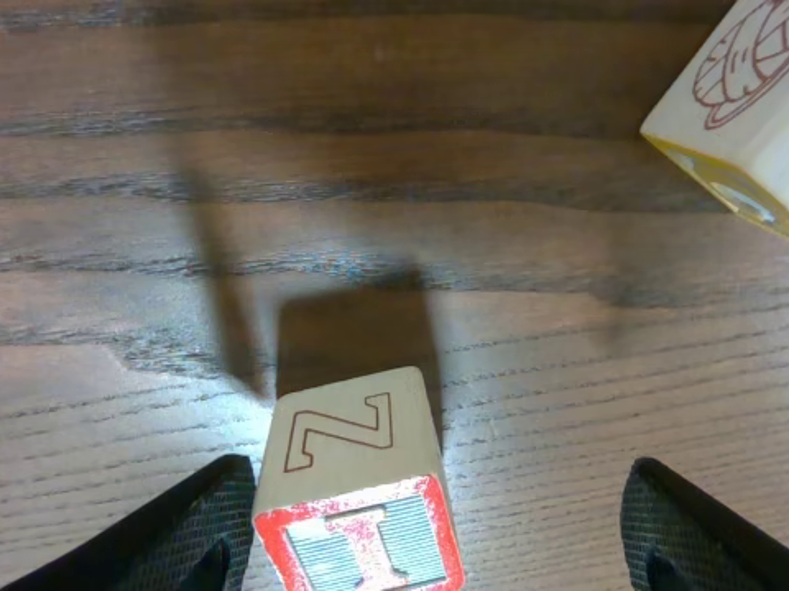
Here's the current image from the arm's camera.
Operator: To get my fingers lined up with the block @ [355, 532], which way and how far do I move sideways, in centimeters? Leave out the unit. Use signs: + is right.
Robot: -1.2
